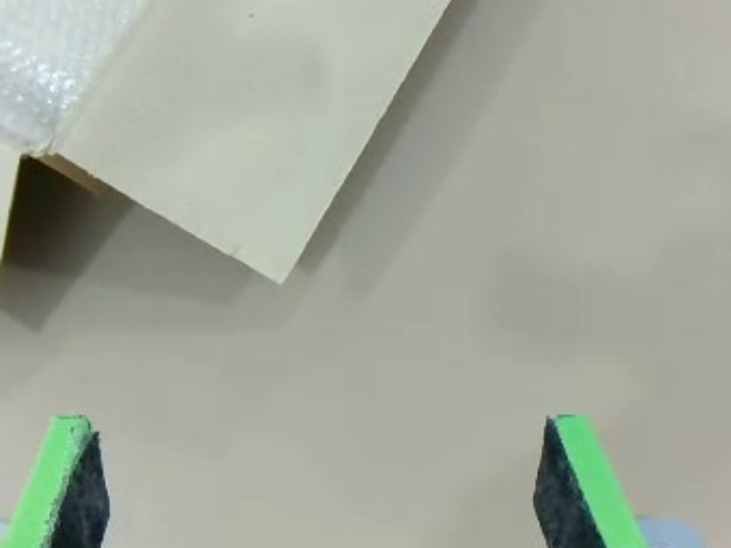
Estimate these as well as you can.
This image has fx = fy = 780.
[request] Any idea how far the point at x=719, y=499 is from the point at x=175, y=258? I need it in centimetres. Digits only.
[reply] 33.2
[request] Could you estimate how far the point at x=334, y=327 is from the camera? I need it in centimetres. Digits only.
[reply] 40.9
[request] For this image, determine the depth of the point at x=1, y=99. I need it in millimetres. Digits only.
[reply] 402
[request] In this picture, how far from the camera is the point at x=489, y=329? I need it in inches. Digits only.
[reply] 16.1
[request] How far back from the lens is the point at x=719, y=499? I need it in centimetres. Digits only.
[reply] 39.8
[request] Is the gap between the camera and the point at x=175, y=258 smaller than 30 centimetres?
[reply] Nope
